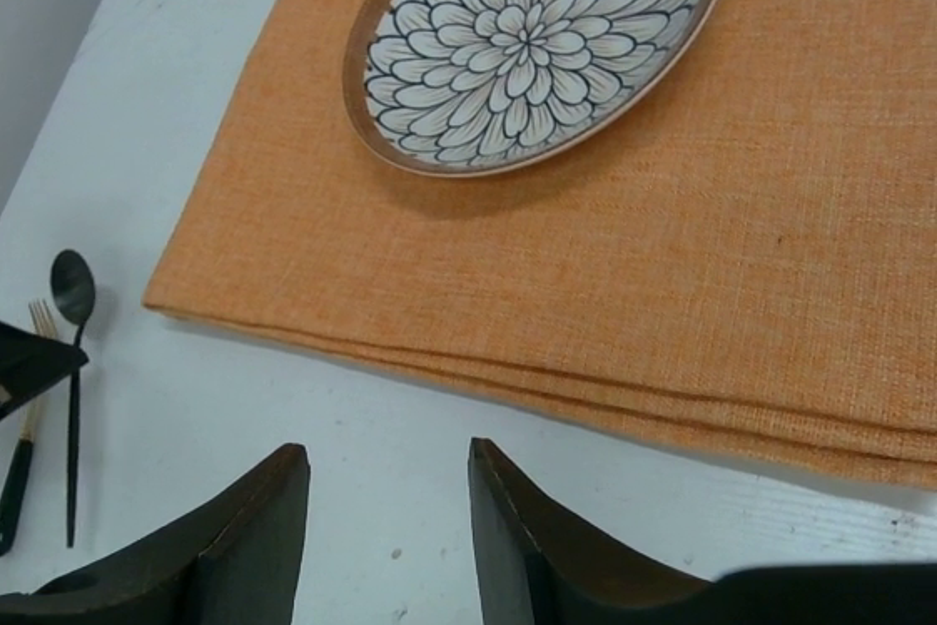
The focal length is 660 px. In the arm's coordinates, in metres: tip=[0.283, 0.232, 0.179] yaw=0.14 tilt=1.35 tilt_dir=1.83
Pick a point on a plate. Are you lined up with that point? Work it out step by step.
Plate: at (483, 69)
Where the gripper would land if it went straight down: (570, 554)
Gap right in the picture ≈ -0.014 m
Gap up in the picture ≈ 0.264 m
Picture right, in the arm's axes = (cos(yaw), sin(yaw)) = (cos(0.14), sin(0.14)) = (0.990, 0.140)
Picture up, in the arm's axes = (-sin(yaw), cos(yaw)) = (-0.140, 0.990)
Move = gap right * picture right + gap up * picture up = -0.014 * (0.990, 0.140) + 0.264 * (-0.140, 0.990) = (-0.051, 0.259) m
Goal = tip + move = (0.283, 0.232) + (-0.051, 0.259) = (0.232, 0.491) m
Length of the move = sqrt((-0.051)^2 + 0.259^2) = 0.264 m
Lined up (within 0.02 m)? 0.264 >= 0.02, so no
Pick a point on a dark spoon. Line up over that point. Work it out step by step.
Dark spoon: at (70, 274)
Where the gripper would land if it went straight down: (570, 554)
Gap right in the picture ≈ -0.318 m
Gap up in the picture ≈ 0.213 m
Picture right, in the arm's axes = (cos(yaw), sin(yaw)) = (cos(0.14), sin(0.14)) = (0.990, 0.140)
Picture up, in the arm's axes = (-sin(yaw), cos(yaw)) = (-0.140, 0.990)
Move = gap right * picture right + gap up * picture up = -0.318 * (0.990, 0.140) + 0.213 * (-0.140, 0.990) = (-0.345, 0.166) m
Goal = tip + move = (0.283, 0.232) + (-0.345, 0.166) = (-0.062, 0.398) m
Length of the move = sqrt((-0.345)^2 + 0.166^2) = 0.383 m
Lined up before the move (within 0.02 m)? 0.383 >= 0.02, so no
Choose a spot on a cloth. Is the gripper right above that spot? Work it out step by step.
Cloth: at (714, 278)
Where the gripper would land if it went straight down: (570, 554)
Gap right in the picture ≈ 0.074 m
Gap up in the picture ≈ 0.102 m
Picture right, in the arm's axes = (cos(yaw), sin(yaw)) = (cos(0.14), sin(0.14)) = (0.990, 0.140)
Picture up, in the arm's axes = (-sin(yaw), cos(yaw)) = (-0.140, 0.990)
Move = gap right * picture right + gap up * picture up = 0.074 * (0.990, 0.140) + 0.102 * (-0.140, 0.990) = (0.059, 0.111) m
Goal = tip + move = (0.283, 0.232) + (0.059, 0.111) = (0.342, 0.343) m
Length of the move = sqrt(0.059^2 + 0.111^2) = 0.126 m
Lined up (within 0.02 m)? 0.126 >= 0.02, so no
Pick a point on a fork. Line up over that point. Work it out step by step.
Fork: at (4, 525)
Where the gripper would land if it went straight down: (570, 554)
Gap right in the picture ≈ -0.390 m
Gap up in the picture ≈ 0.053 m
Picture right, in the arm's axes = (cos(yaw), sin(yaw)) = (cos(0.14), sin(0.14)) = (0.990, 0.140)
Picture up, in the arm's axes = (-sin(yaw), cos(yaw)) = (-0.140, 0.990)
Move = gap right * picture right + gap up * picture up = -0.390 * (0.990, 0.140) + 0.053 * (-0.140, 0.990) = (-0.394, -0.002) m
Goal = tip + move = (0.283, 0.232) + (-0.394, -0.002) = (-0.111, 0.230) m
Length of the move = sqrt((-0.394)^2 + (-0.002)^2) = 0.394 m
Lined up before the move (within 0.02 m)? 0.394 >= 0.02, so no
